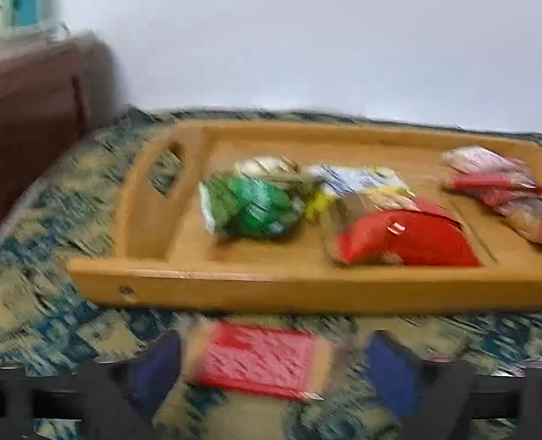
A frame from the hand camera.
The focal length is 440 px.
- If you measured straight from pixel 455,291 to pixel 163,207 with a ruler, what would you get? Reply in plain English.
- 17.6 centimeters or so.
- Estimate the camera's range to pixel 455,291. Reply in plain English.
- Looks like 19.8 centimeters.
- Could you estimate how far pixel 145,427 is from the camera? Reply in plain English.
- 7.0 centimeters.
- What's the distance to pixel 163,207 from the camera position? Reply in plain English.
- Pixel 163,207 sits about 26.8 centimeters away.
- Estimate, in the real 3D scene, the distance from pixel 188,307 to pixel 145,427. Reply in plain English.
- 14.0 centimeters
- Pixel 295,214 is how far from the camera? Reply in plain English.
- I'd say 25.2 centimeters.
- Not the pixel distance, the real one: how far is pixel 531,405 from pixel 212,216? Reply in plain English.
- 19.7 centimeters
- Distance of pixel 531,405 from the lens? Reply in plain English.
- Close to 7.1 centimeters.
